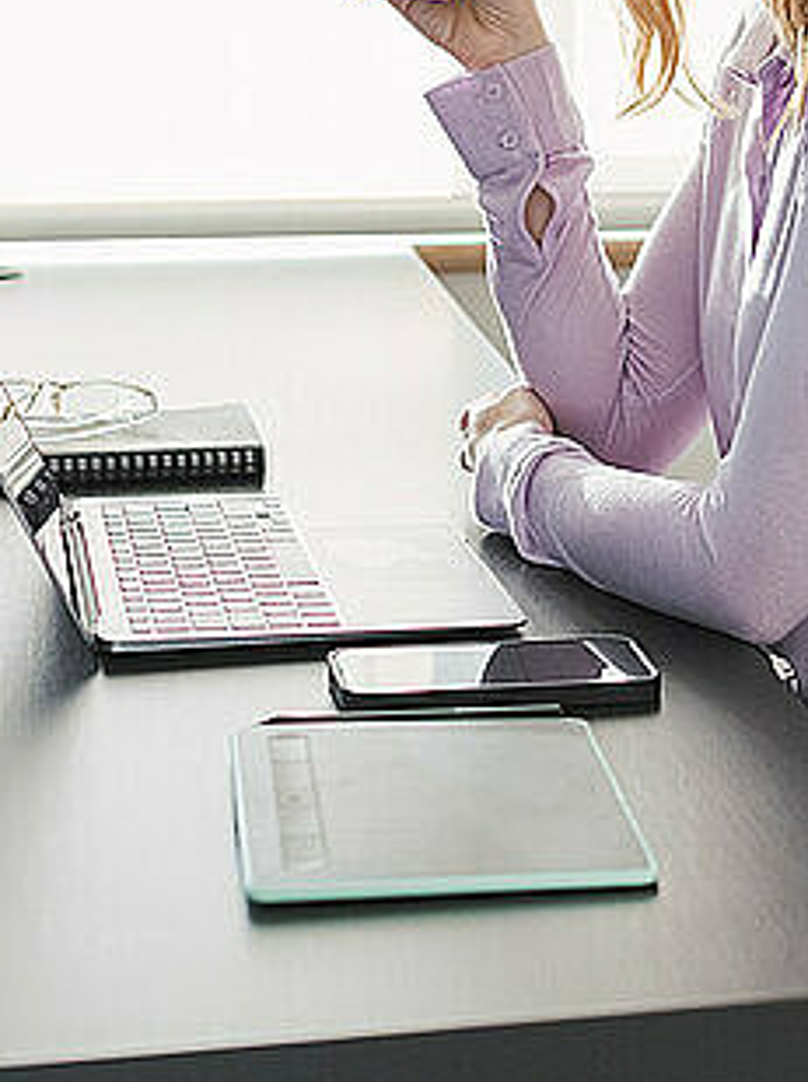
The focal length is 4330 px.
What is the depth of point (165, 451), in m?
2.565
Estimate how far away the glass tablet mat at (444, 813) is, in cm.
197.3
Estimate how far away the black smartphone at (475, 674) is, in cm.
214.6
